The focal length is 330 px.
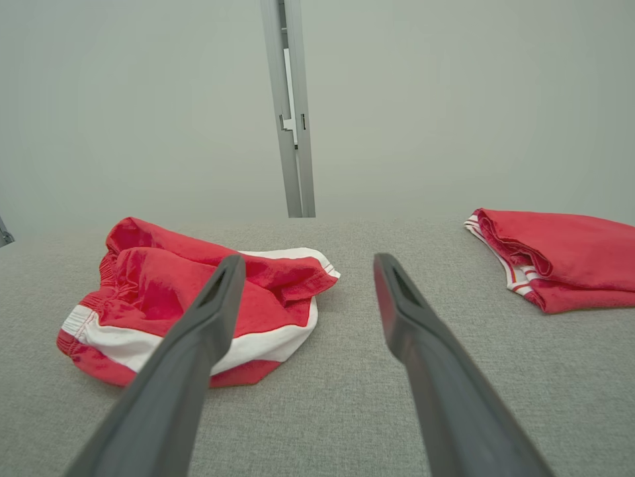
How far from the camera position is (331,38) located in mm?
680

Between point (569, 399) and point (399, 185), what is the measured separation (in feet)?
2.069

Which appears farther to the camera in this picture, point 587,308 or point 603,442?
point 587,308

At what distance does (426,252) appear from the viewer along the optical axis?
398 millimetres

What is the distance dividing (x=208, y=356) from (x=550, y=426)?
0.773 feet

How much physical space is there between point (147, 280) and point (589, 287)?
0.390 metres

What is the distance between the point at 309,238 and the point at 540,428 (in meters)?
0.309

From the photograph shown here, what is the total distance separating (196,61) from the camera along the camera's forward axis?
0.735 meters

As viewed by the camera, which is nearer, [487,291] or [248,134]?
[487,291]

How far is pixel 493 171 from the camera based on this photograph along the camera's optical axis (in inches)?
30.25

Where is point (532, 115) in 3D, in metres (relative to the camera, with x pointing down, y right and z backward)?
(-0.260, 0.454, -0.706)

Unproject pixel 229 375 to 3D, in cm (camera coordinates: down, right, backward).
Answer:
(10.3, -6.6, -24.2)

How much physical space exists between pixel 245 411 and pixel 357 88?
26.80 inches

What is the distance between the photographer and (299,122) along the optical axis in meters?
0.767

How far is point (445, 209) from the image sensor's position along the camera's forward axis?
81.0 cm

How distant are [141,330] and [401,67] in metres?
0.695

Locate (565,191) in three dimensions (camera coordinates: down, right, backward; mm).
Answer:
(-107, 568, -770)

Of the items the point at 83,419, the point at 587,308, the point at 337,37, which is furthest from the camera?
the point at 337,37

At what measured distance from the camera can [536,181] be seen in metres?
0.768

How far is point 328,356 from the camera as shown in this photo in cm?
26.4

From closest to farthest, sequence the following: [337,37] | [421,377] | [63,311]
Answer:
[421,377] → [63,311] → [337,37]

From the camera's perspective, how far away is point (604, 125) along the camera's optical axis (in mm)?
697

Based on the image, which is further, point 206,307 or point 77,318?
point 77,318
